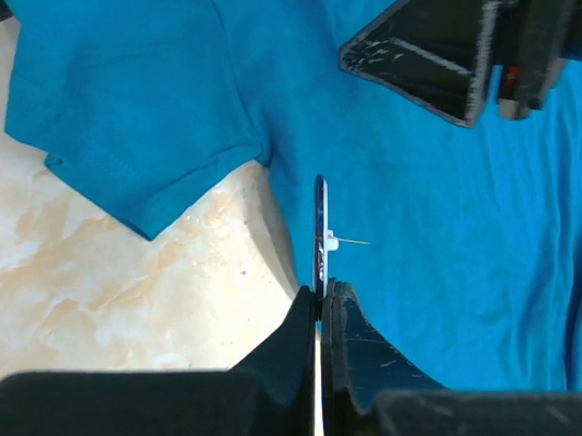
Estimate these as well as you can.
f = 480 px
Input: The spot at pixel (86, 333) or the spot at pixel (317, 21), farther from camera?
Output: the spot at pixel (317, 21)
Input: please estimate depth for the spot at pixel (433, 336)
(Unit: metres)
Output: 0.300 metres
Input: What distance separates the spot at pixel (60, 96) from the camera, in metres?
Output: 0.178 metres
Input: Compare the depth of the spot at pixel (57, 64) and the spot at pixel (445, 327). Which is farther?
Output: the spot at pixel (445, 327)
Input: Distance of the spot at pixel (140, 236) from the lens, in metres?
Output: 0.219 metres
Input: What distance is there between the spot at pixel (86, 333) and the spot at pixel (317, 21), in metres?
Output: 0.208 metres
Input: What's the as-the-crow-flies distance from the spot at pixel (140, 236) to the spot at pixel (433, 336), in metres?
Output: 0.193 metres
Input: distance the spot at pixel (445, 327) and the spot at pixel (60, 96)
(Unit: metres)
Output: 0.255 metres
